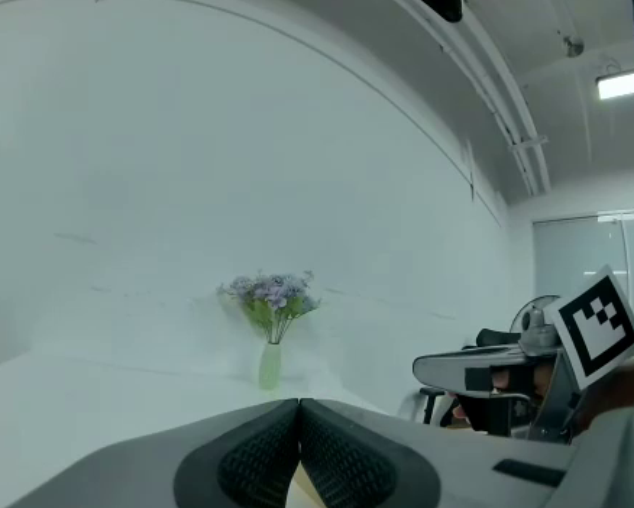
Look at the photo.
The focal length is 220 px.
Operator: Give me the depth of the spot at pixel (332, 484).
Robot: roughly 6.0 centimetres
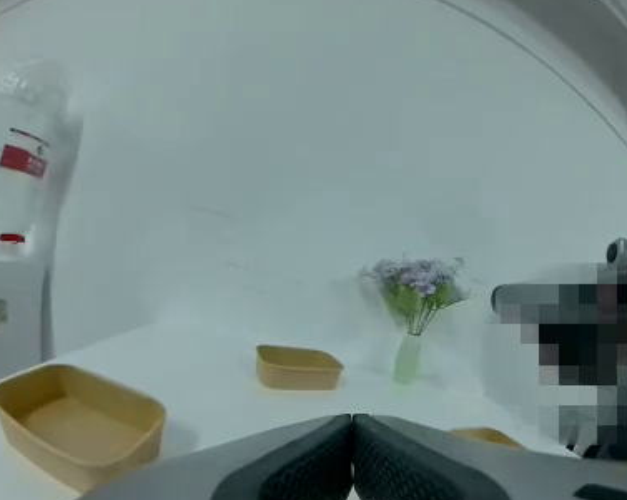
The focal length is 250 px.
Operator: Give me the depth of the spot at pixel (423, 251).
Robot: roughly 66.2 centimetres
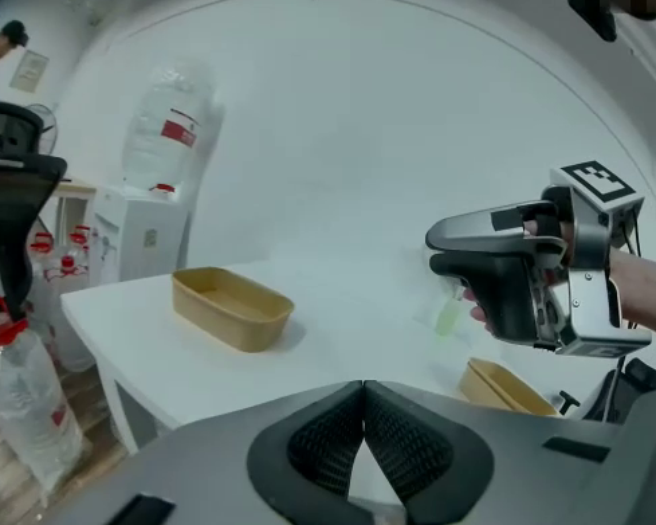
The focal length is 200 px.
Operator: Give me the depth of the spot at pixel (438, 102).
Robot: roughly 60.9 centimetres
